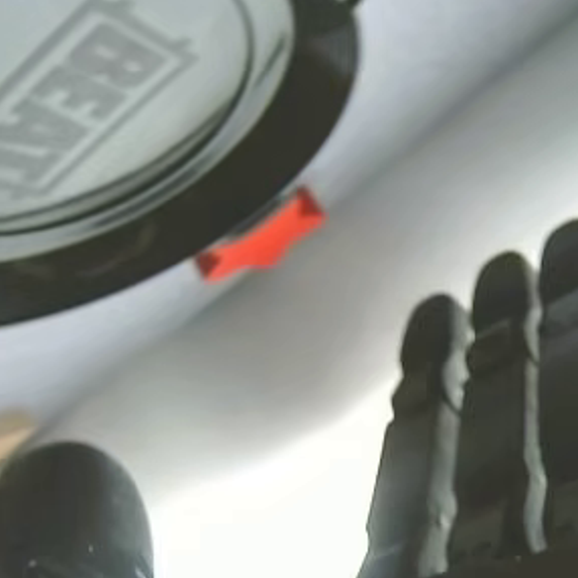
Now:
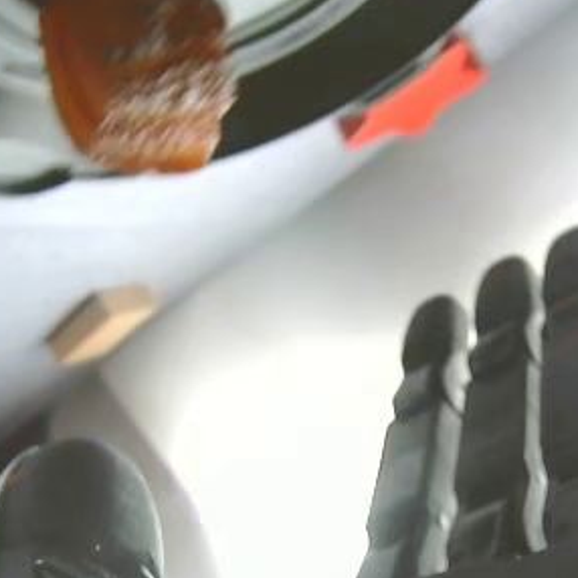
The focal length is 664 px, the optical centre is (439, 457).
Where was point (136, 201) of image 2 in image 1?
[9, 340]
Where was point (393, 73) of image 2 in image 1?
[235, 230]
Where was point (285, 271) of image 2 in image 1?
[162, 386]
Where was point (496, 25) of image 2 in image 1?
[330, 175]
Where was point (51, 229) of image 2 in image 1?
out of view
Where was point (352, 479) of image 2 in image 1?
[241, 575]
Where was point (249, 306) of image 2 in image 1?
[129, 419]
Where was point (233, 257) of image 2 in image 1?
[110, 376]
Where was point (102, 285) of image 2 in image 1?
out of view
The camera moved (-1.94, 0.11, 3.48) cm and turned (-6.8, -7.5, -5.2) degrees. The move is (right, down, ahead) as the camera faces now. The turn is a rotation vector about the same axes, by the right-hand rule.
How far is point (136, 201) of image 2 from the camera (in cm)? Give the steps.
In image 1: (9, 340)
Lens distortion: small
Without the rotation = (9, 340) rotated by (6.8, 7.5, 5.2) degrees = (127, 234)
Shift in y = 234 − 201 = 33 px
Pixels from centre = 234 − 457 = -223 px
Depth = (focal length × move down − pixels from centre × move ahead) ÷ shift = (664 × 0.11 − (-223) × 3.48) ÷ 33 = (73.04 − (-776.04)) ÷ 33 = 849.08 ÷ 33 = 25.7 cm
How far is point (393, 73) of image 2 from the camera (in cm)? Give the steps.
In image 1: (235, 230)
Lens distortion: small
Without the rotation = (235, 230) rotated by (6.8, 7.5, 5.2) degrees = (344, 132)
Shift in y = 132 − 73 = 59 px
Pixels from centre = 132 − 457 = -325 px
Depth = (focal length × move down − pixels from centre × move ahead) ÷ shift = (664 × 0.11 − (-325) × 3.48) ÷ 59 = (73.04 − (-1131)) ÷ 59 = 1204.04 ÷ 59 = 20.4 cm
